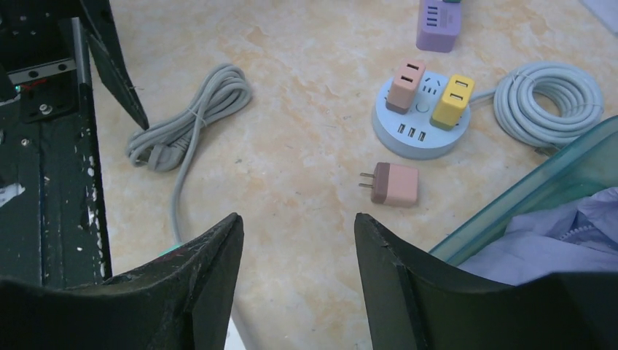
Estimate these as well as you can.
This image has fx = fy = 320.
Using the camera's axis convention (x right, y down, z forward), give the vector in m that goes from the gripper's fingertips to the plug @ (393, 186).
=> [0.093, -0.011, 0.183]
Report the vector from the camera to the socket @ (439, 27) as three numbers in m, with axes x right, y down, z forward.
=> [0.170, -0.196, 0.409]
